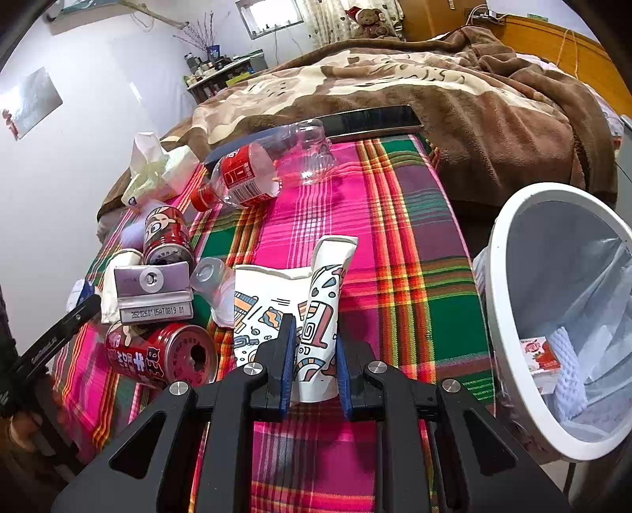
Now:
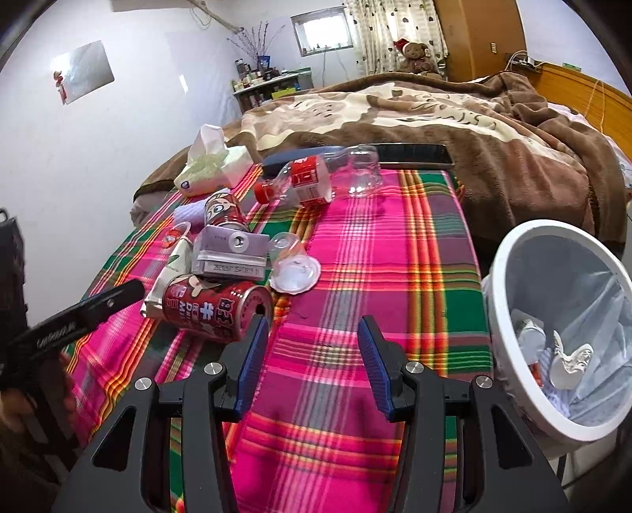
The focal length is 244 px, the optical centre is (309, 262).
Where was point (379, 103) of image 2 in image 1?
[335, 72]
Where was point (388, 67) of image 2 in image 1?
[343, 36]
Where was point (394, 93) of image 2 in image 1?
[350, 60]
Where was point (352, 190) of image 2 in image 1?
[303, 175]
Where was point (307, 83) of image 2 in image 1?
[261, 65]
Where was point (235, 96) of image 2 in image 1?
[189, 91]
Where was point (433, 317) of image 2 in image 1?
[414, 342]
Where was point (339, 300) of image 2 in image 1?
hidden
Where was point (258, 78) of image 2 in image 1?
[210, 69]
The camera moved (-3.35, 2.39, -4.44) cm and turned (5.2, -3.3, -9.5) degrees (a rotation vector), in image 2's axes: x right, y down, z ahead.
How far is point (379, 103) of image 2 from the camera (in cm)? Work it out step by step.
Same point in image 1: (335, 72)
Lens distortion: too large to triangulate
Depth by eye ≈ 82.3 cm
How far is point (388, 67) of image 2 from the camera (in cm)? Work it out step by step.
Same point in image 1: (343, 36)
Lens distortion: too large to triangulate
Depth by eye ≈ 172.6 cm
